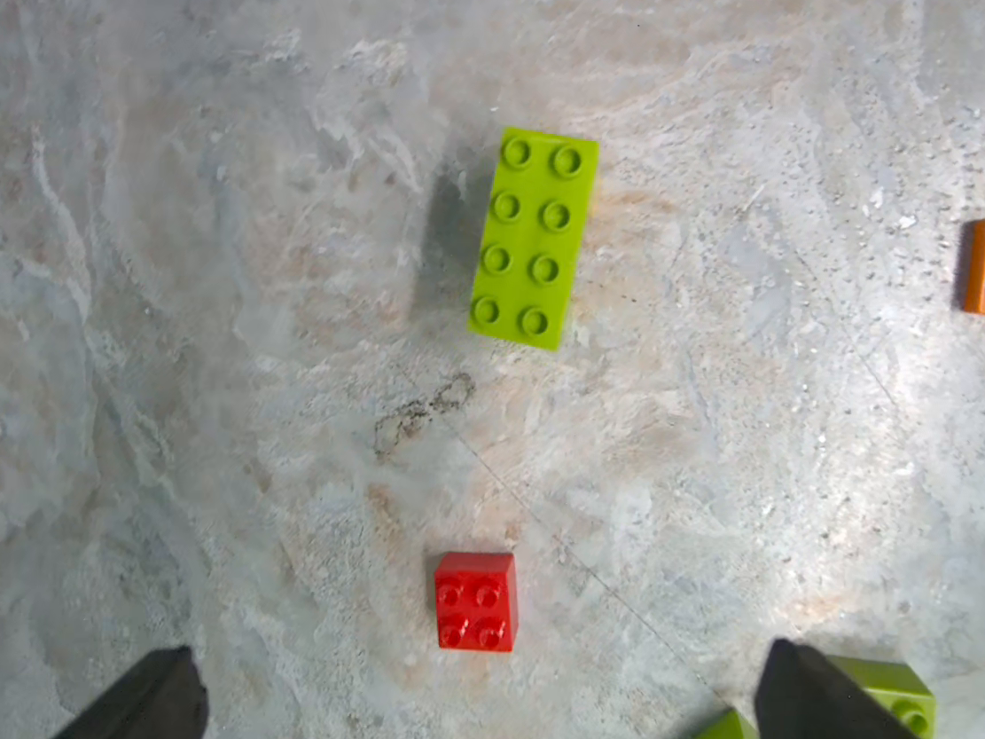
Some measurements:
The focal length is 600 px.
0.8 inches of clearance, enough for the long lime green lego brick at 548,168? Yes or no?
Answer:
no
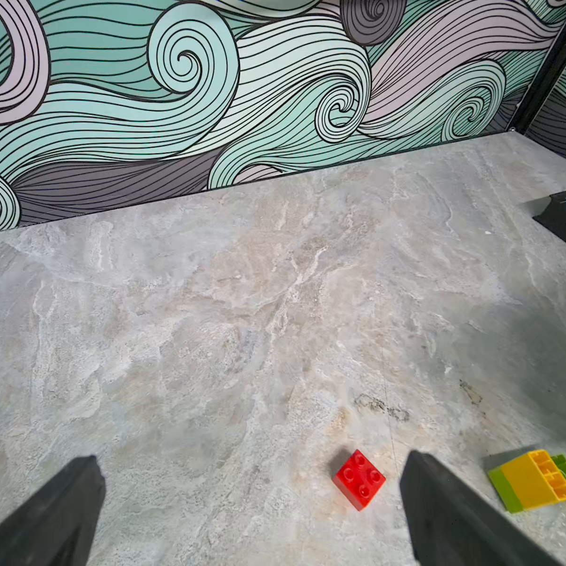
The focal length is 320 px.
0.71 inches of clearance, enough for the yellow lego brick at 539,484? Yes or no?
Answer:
no
